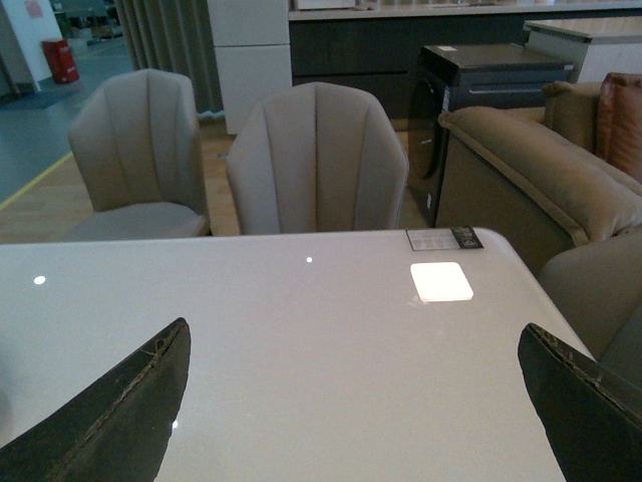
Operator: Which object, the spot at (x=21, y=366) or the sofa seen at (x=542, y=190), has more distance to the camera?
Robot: the sofa seen at (x=542, y=190)
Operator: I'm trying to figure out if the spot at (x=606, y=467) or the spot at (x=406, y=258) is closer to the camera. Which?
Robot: the spot at (x=606, y=467)
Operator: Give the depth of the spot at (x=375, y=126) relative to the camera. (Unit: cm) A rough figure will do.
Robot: 99 cm
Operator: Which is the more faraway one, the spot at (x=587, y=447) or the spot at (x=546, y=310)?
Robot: the spot at (x=546, y=310)
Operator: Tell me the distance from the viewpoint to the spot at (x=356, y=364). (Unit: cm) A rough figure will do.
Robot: 55 cm
